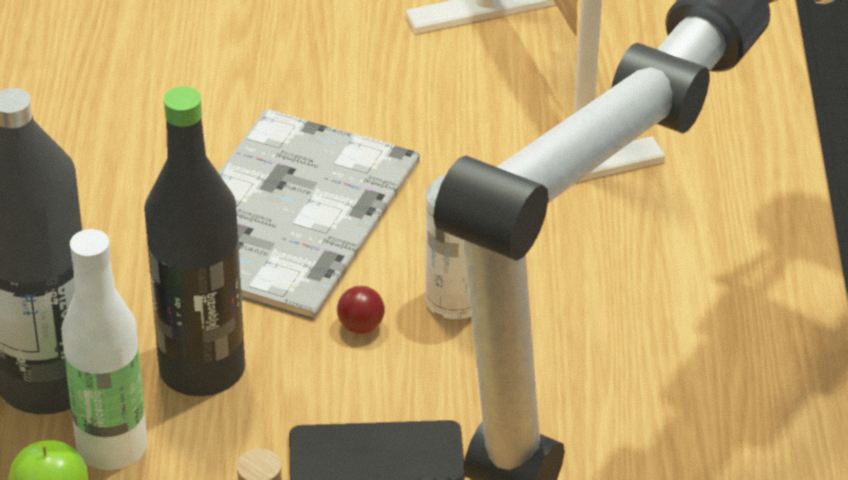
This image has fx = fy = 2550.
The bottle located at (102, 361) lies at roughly 2.05 m from the camera.
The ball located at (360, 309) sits 2.23 m from the camera.
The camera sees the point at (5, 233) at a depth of 2.04 m.
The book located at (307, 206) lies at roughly 2.37 m from the camera.
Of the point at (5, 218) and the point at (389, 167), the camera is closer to the point at (5, 218).
